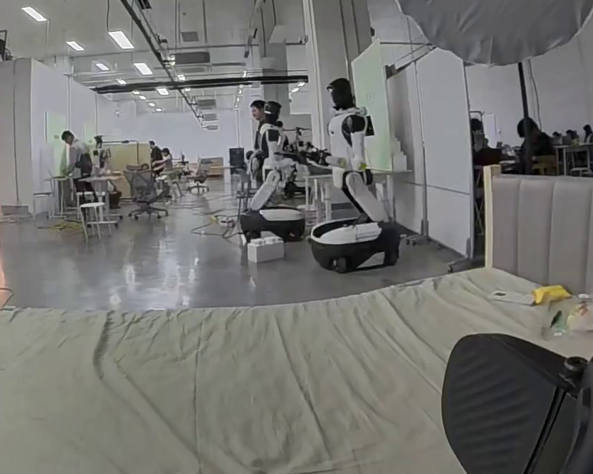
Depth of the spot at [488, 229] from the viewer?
148 centimetres
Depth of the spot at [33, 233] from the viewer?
510 centimetres
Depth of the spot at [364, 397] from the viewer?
79 centimetres
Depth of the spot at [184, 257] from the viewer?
403 centimetres
